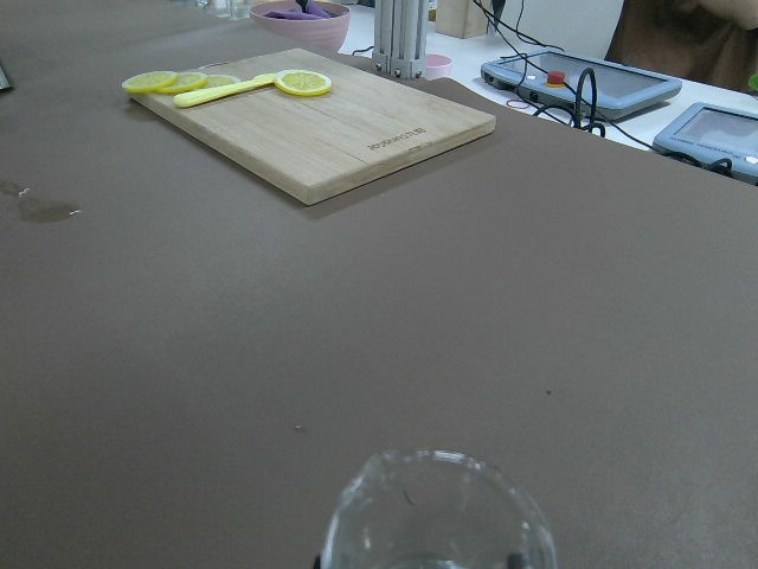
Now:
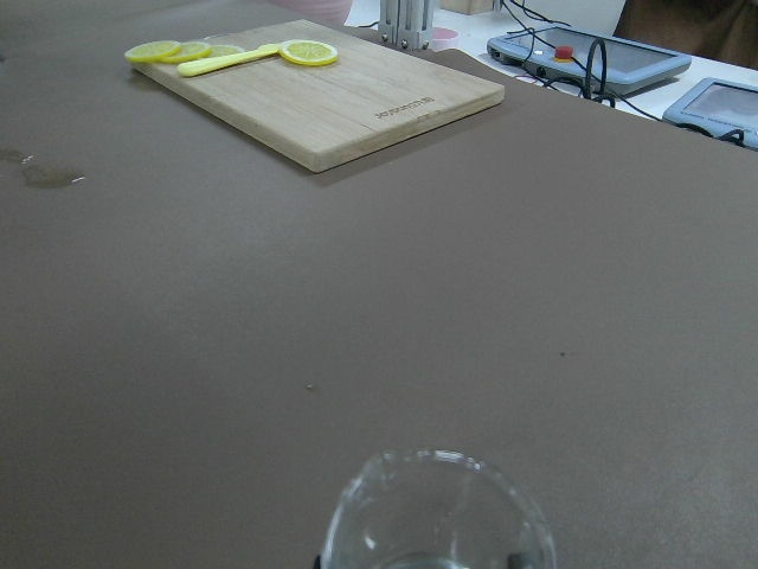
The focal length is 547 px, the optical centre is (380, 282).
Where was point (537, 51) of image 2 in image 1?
[529, 76]
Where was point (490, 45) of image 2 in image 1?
[484, 70]
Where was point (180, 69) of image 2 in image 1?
[176, 100]
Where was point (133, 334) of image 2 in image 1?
[124, 373]
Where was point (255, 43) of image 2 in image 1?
[250, 73]
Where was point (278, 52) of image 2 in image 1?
[273, 82]
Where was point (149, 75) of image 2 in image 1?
[146, 105]
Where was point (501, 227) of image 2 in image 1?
[490, 260]
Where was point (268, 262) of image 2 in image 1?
[259, 298]
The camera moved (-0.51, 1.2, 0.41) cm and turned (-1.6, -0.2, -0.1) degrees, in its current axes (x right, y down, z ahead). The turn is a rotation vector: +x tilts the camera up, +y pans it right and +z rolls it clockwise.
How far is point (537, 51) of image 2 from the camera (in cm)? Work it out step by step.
In image 1: (529, 76)
Lens distortion: small
Corrected for the turn = (529, 76) rotated by (1.6, 0.2, 0.1) degrees = (533, 58)
Shift in y = 58 - 51 = 7 px, too small to triangulate
Depth ≈ 94.9 cm
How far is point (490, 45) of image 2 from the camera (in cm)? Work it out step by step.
In image 1: (484, 70)
Lens distortion: small
Corrected for the turn = (484, 70) rotated by (1.6, 0.2, 0.1) degrees = (488, 52)
Shift in y = 52 - 45 = 7 px, too small to triangulate
Depth ≈ 100.6 cm
